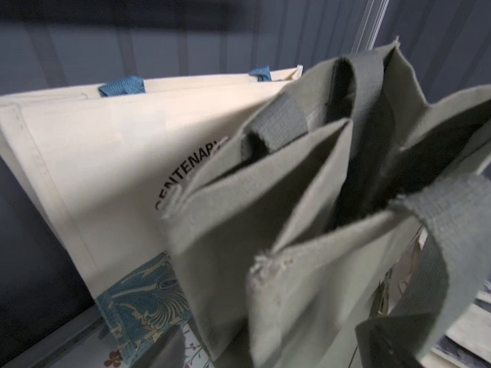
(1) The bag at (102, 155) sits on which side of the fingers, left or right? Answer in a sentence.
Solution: Aligning the TCP with the bag at (102, 155) requires a shift to the left.
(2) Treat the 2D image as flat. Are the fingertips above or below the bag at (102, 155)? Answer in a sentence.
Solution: The fingertips appear below the bag at (102, 155) in the 2D image.
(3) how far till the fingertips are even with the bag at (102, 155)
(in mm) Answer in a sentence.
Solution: In the gripper's forward direction, the gap from the tips to the bag at (102, 155) measures 108 mm.
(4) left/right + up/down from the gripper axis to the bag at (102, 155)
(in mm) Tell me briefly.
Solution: Go 130 mm to the left and 41 mm up.
